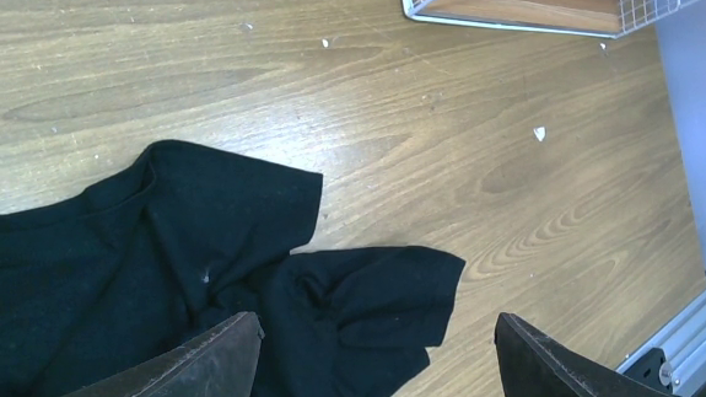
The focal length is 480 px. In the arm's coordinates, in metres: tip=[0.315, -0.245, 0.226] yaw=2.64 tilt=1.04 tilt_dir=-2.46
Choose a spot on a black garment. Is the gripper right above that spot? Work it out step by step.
Black garment: at (118, 272)
Where the gripper would land: (226, 305)
Error right in the picture ≈ -0.061 m
Error up in the picture ≈ 0.021 m
Picture right, in the arm's axes = (cos(yaw), sin(yaw)) = (cos(2.64), sin(2.64)) = (-0.877, 0.481)
Picture up, in the arm's axes = (-sin(yaw), cos(yaw)) = (-0.481, -0.877)
Move = error right · picture right + error up · picture up = -0.061 · (-0.877, 0.481) + 0.021 · (-0.481, -0.877) = (0.043, -0.048) m
Goal = tip + move = (0.315, -0.245) + (0.043, -0.048) = (0.358, -0.293) m
Distance to move = √(0.043² + (-0.048)²) = 0.064 m
Lined up (within 0.02 m)? 0.064 ≥ 0.02, so no
